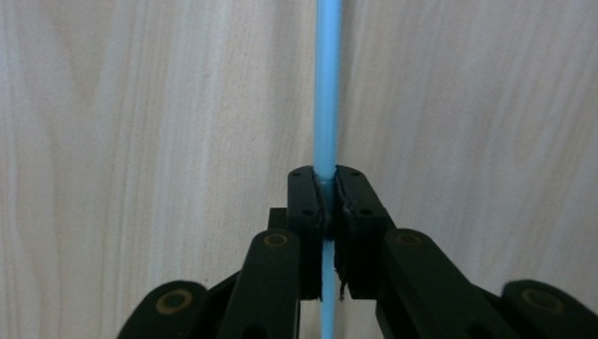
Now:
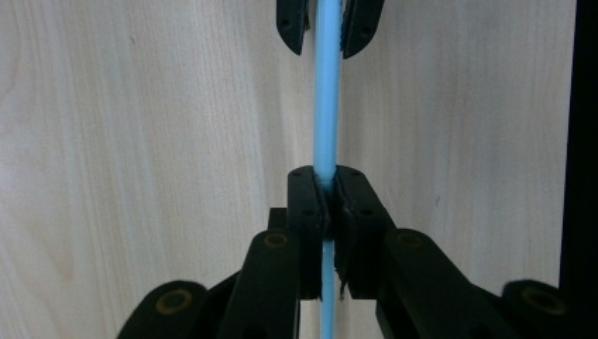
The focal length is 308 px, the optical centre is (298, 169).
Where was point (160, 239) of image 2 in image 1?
[213, 78]
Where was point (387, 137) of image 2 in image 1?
[517, 13]
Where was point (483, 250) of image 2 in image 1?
[584, 180]
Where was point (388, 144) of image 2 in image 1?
[516, 22]
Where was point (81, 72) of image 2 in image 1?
out of view
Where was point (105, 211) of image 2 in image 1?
[155, 26]
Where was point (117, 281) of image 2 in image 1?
[147, 121]
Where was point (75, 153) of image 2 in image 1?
out of view
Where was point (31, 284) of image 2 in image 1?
[41, 101]
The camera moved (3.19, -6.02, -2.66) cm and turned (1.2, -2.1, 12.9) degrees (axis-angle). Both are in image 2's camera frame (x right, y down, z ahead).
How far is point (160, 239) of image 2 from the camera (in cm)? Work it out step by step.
In image 1: (213, 78)
Lens distortion: small
Corrected for the turn = (213, 78) rotated by (-1.2, 2.1, -12.9) degrees = (208, 105)
Disparity in y = 105 - 239 = -134 px
Pixels from centre = 105 - 169 = -64 px
Depth = (focal length * move down - pixels from centre * move ahead) / disparity = (308 * (-6.02) - (-64) * (-2.66)) / (-134) = (-1854.16 - 170.24) / (-134) = -2024.4 / (-134) = 15.1 cm
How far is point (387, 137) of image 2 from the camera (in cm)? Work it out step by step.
In image 1: (517, 13)
Lens distortion: small
Corrected for the turn = (517, 13) rotated by (-1.2, 2.1, -12.9) degrees = (491, -29)
Disparity in y = -29 - 137 = -166 px
Pixels from centre = -29 - 169 = -198 px
Depth = (focal length * move down - pixels from centre * move ahead) / disparity = (308 * (-6.02) - (-198) * (-2.66)) / (-166) = (-1854.16 - 526.68) / (-166) = -2380.84 / (-166) = 14.3 cm
